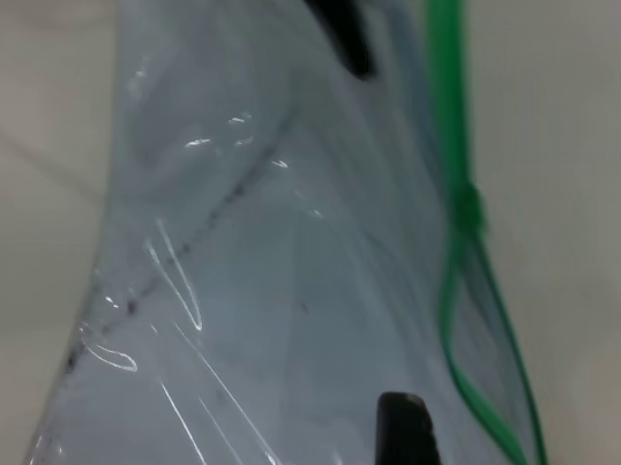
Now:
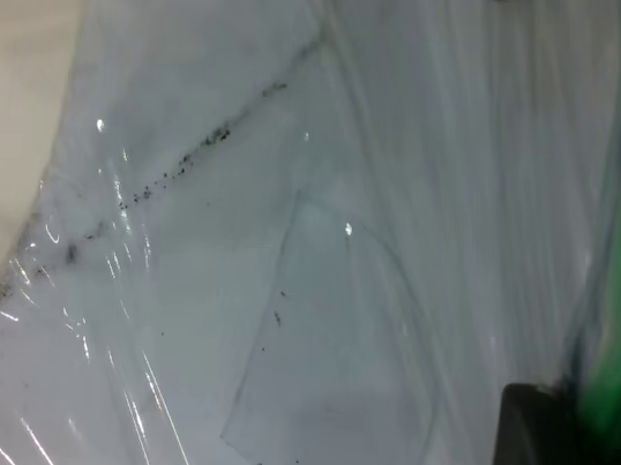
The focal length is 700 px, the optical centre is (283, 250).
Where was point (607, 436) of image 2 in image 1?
on the gripper
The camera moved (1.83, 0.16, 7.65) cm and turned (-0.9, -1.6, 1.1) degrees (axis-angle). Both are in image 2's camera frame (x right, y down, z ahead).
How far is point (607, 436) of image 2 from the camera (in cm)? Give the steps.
Match in image 1: it moves with the camera, so can't triangulate
Estimated depth ≈ 10.5 cm
